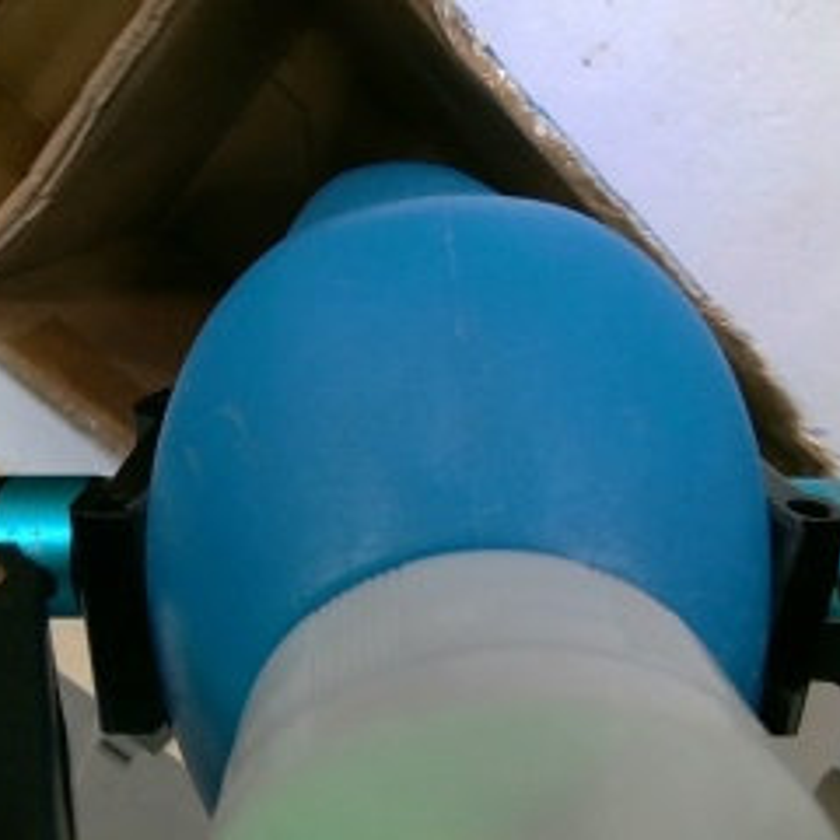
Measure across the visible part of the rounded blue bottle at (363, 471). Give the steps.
True size ≈ 6.3 cm
Edges: (150, 512), (738, 401)
Apparent size = sqrt((738 - 150)^2 + (512 - 401)^2) = 598 px
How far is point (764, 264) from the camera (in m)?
0.289
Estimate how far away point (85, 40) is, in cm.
27.4
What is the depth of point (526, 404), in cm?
7.1
